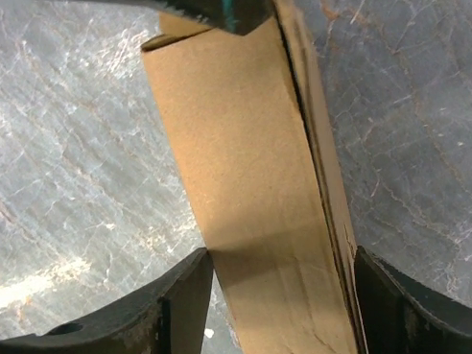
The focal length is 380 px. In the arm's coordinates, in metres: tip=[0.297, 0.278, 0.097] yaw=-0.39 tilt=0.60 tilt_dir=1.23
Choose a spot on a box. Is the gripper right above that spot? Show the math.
Box: at (260, 219)
Going straight down, the gripper lands at: (282, 255)
Gap right in the picture ≈ -0.006 m
Gap up in the picture ≈ 0.020 m
Picture right, in the arm's axes = (cos(yaw), sin(yaw)) = (cos(-0.39), sin(-0.39)) = (0.925, -0.380)
Picture up, in the arm's axes = (-sin(yaw), cos(yaw)) = (0.380, 0.925)
Move = gap right × picture right + gap up × picture up = -0.006 × (0.925, -0.380) + 0.020 × (0.380, 0.925) = (0.002, 0.021) m
Target = tip + move = (0.297, 0.278) + (0.002, 0.021) = (0.299, 0.299) m
Length of the move = √(0.002² + 0.021²) = 0.021 m
Lined up (within 0.02 m)? 0.021 ≥ 0.02, so no
